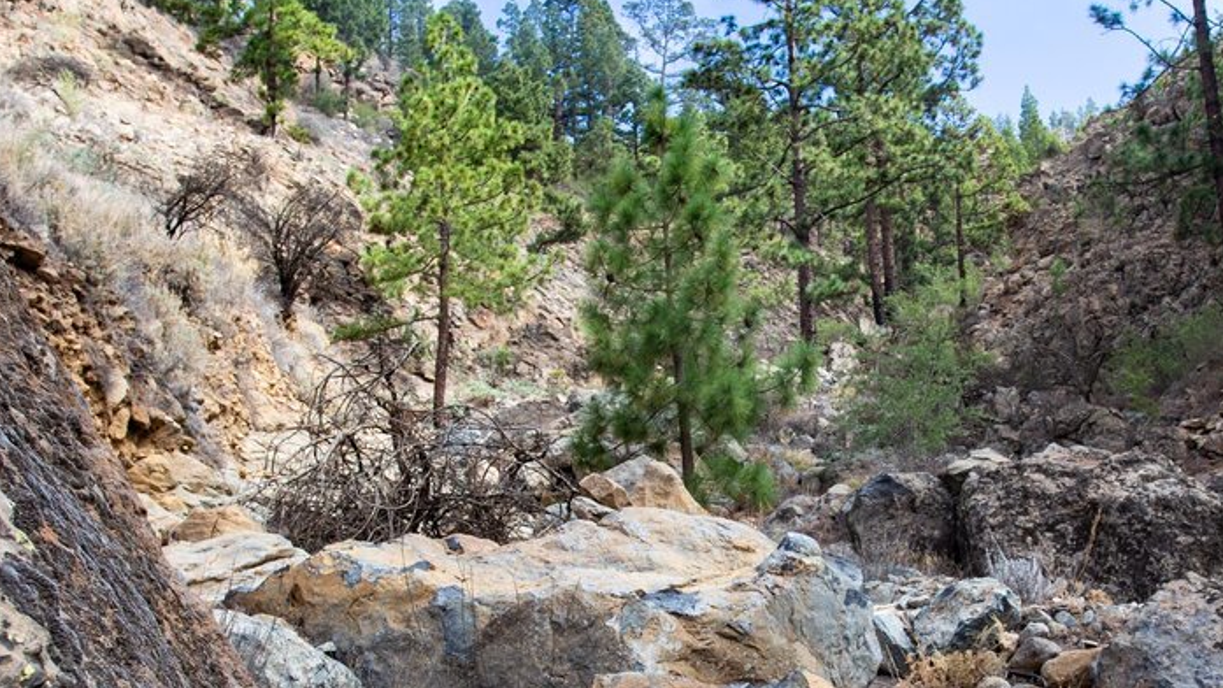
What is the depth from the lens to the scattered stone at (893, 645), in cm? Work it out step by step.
Opposite edges: (882, 604), (899, 677)
True size across the view ≈ 36.2 cm
Size in pixels = √((899 − 882)² + (677 − 604)²) = 75 px
Focal length ≈ 1100 px
Distance from the camera = focal length × true size ÷ size in pixels = 1100 × 36.2 ÷ 75 = 530.9 cm
